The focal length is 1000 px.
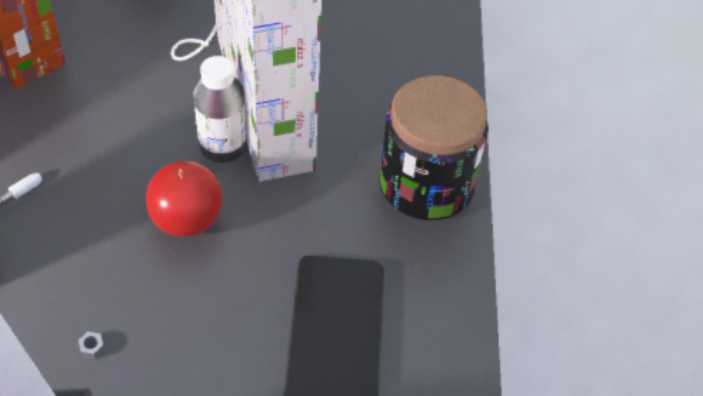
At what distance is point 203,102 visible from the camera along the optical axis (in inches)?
35.82

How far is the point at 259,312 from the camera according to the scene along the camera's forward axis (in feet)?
2.87

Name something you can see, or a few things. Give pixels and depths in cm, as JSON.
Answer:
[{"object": "bottle", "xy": [220, 112], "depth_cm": 91.2}, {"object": "jar", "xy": [433, 147], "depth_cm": 85.8}]

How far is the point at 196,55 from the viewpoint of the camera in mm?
1058

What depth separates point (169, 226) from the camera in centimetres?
88.1

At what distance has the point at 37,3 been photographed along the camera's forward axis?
3.144 ft

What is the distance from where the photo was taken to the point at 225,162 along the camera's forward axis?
97.1 centimetres

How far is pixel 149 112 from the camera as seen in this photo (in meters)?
1.01

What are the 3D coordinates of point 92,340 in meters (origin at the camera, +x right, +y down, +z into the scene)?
(-0.223, 0.123, 0.846)

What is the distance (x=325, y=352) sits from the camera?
847mm
